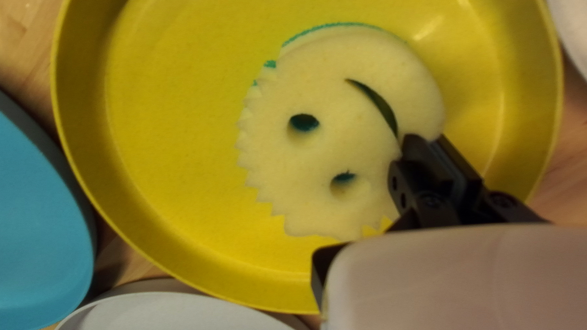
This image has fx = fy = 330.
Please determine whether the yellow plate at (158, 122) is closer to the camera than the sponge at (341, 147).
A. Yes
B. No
B
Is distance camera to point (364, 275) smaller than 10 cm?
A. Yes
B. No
A
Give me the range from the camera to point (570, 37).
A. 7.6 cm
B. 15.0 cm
B
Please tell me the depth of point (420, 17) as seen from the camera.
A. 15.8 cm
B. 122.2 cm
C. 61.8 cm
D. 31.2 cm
A
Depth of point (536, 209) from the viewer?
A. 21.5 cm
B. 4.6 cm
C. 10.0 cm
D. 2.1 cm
A
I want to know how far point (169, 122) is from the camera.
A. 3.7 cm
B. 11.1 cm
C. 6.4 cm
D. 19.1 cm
D
